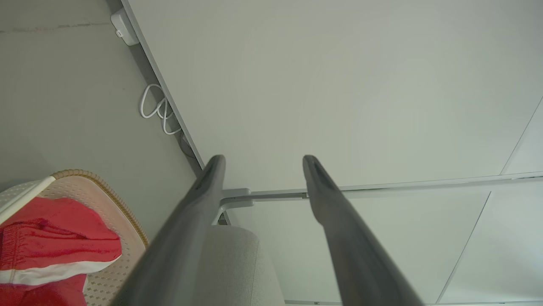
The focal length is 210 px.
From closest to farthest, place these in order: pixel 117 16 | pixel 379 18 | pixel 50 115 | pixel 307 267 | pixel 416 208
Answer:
pixel 50 115
pixel 379 18
pixel 117 16
pixel 416 208
pixel 307 267

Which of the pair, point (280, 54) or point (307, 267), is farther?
point (307, 267)

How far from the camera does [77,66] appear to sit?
48.5 cm

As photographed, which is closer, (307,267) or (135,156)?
(135,156)

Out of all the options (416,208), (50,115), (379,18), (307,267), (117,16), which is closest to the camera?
(50,115)

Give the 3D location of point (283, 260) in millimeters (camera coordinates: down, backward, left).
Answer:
(699, -1268, -73)

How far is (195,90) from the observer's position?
2.285 feet

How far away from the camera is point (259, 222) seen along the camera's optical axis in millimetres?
1089

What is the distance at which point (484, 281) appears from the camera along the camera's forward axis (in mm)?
1154

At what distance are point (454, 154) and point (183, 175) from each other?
1.060 meters

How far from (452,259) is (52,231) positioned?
1604 millimetres

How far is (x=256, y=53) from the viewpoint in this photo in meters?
0.611

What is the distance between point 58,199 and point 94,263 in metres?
0.137

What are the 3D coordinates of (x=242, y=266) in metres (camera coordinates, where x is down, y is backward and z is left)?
(0.347, -0.596, 0.085)

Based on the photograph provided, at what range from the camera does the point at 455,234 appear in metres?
0.961

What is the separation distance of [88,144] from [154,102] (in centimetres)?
29.2

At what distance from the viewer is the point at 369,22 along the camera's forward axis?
0.540 metres

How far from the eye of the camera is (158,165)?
28.74 inches

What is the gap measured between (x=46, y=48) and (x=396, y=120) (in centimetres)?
96.5

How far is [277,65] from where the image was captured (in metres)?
0.625

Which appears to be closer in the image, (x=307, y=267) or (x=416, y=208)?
(x=416, y=208)

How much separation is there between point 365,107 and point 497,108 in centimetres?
42.4

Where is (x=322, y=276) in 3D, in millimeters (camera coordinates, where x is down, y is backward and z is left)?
(836, -1320, -328)
